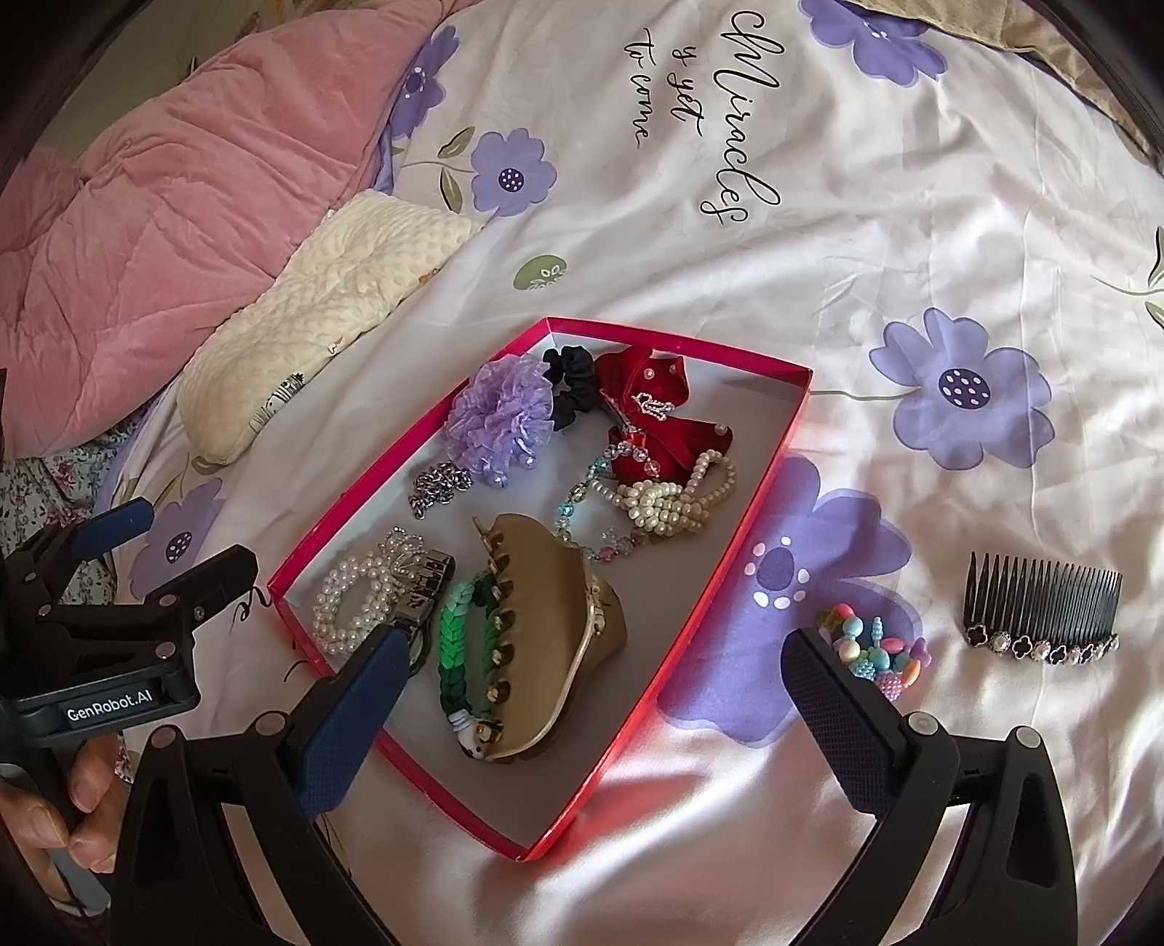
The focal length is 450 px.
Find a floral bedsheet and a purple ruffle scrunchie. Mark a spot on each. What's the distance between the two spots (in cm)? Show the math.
Floral bedsheet: at (887, 205), depth ≈ 27.2 cm
Purple ruffle scrunchie: at (503, 415), depth ≈ 23.5 cm
Gap in the image plane ≈ 38.3 cm
Depth gap = 27.2 - 23.5 = 3.7 cm
Total distance = sqrt(gap in the image plane^2 + depth gap^2) = sqrt(38.3^2 + 3.7^2) = 38.5 cm
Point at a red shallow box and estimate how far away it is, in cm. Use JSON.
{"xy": [519, 806], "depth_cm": 13.9}
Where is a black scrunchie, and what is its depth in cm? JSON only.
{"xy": [572, 366], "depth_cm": 28.1}
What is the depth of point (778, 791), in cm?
14.1
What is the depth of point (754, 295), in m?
0.32
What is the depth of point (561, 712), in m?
0.15
